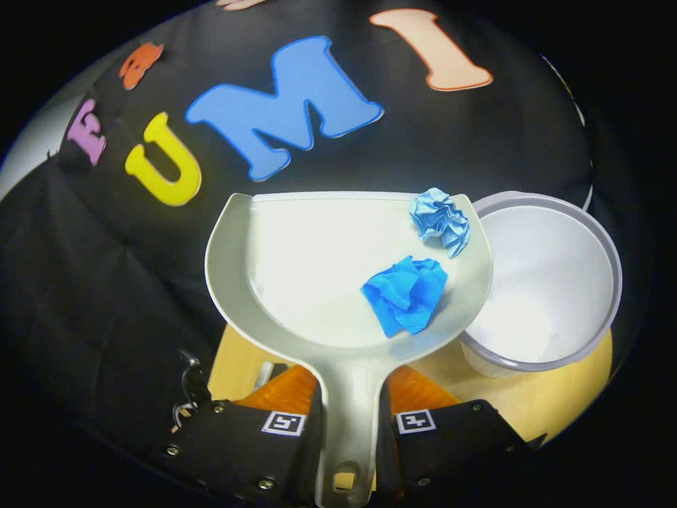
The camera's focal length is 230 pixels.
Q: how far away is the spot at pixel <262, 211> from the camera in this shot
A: 18.6 cm.
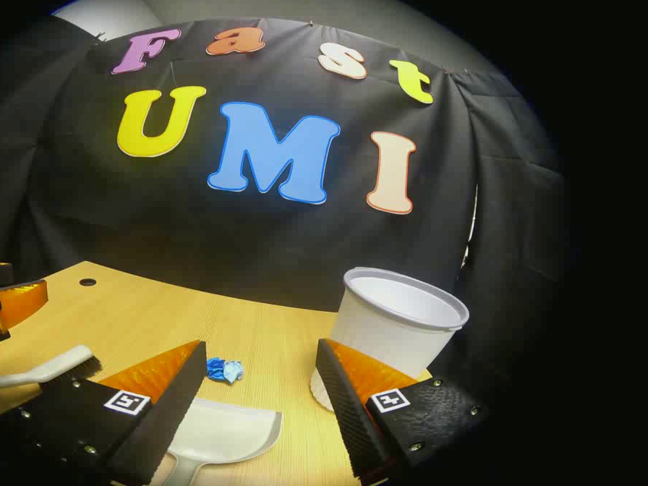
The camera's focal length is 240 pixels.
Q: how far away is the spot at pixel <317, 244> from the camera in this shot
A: 58.3 cm.
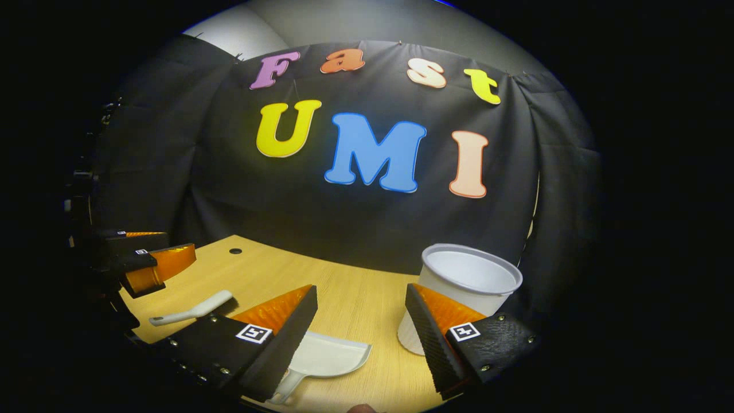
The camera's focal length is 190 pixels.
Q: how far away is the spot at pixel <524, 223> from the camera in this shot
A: 50.6 cm.
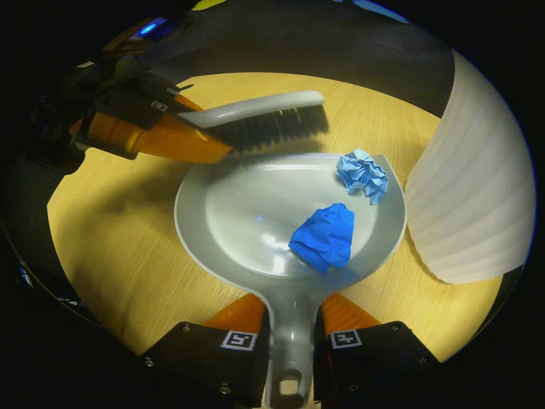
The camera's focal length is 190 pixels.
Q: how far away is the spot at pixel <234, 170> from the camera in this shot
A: 20.0 cm.
